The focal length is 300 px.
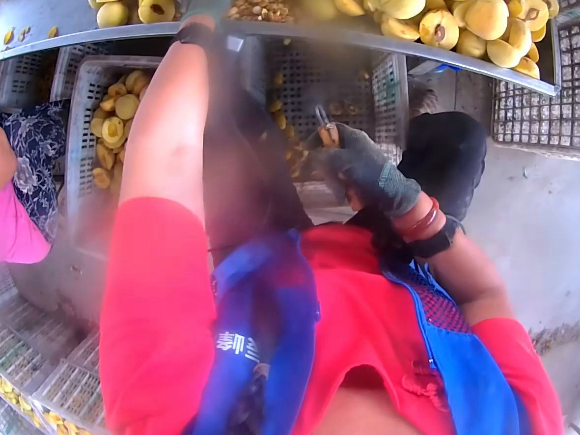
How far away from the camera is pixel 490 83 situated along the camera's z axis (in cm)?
79.0

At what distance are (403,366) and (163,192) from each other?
0.846ft

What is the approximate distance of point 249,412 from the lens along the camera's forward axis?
16.4cm

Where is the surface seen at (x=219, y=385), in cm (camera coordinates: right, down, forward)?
(-4.8, 10.9, 17.1)

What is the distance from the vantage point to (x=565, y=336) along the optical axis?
105.1 centimetres

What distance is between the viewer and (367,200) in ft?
1.22

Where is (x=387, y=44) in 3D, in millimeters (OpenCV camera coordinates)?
(146, -264, 392)

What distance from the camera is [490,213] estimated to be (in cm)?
96.0

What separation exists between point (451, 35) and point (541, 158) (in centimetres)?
82.5

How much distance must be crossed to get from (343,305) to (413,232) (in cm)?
14.7

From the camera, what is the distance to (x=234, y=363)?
19.2 cm

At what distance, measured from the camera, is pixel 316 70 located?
0.82 m

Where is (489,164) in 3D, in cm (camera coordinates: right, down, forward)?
(71.2, -17.3, 90.0)

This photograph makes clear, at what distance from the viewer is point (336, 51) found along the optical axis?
795 millimetres

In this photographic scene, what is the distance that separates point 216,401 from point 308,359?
0.08 metres

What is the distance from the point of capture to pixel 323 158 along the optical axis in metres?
0.36

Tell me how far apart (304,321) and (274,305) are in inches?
1.12
